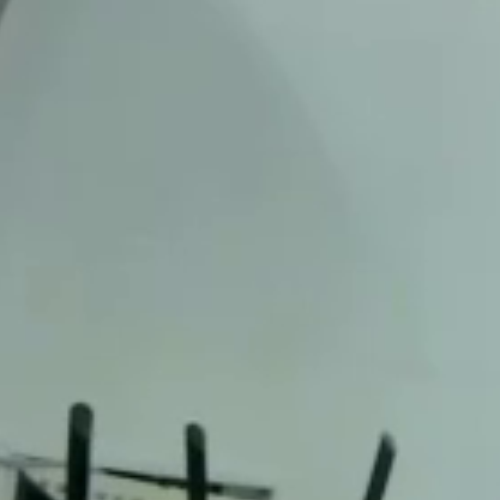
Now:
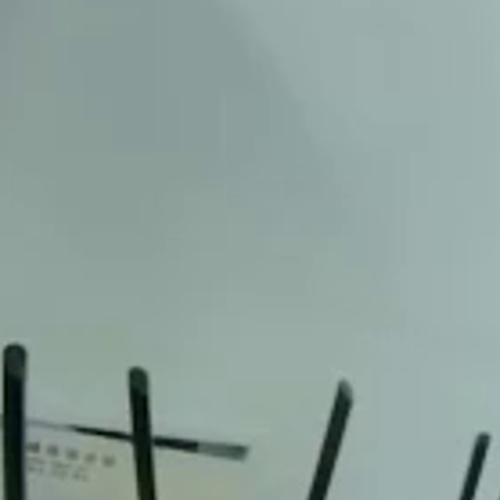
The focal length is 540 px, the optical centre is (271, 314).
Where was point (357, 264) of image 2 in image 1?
[383, 309]
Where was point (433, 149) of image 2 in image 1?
[456, 195]
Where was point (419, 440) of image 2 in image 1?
[456, 490]
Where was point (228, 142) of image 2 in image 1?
[259, 189]
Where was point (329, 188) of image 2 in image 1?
[356, 235]
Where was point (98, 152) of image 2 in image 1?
[132, 198]
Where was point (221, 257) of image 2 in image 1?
[250, 302]
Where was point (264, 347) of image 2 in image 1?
[291, 391]
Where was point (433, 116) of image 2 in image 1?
[456, 163]
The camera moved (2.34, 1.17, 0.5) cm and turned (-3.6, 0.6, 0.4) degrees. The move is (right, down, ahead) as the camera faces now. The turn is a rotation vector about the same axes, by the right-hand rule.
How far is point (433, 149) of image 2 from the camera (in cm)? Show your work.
In image 1: (456, 195)
Lens distortion: too large to triangulate
Depth ≈ 63.7 cm
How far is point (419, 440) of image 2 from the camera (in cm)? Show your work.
In image 1: (456, 490)
Lens distortion: too large to triangulate
Depth ≈ 72.1 cm
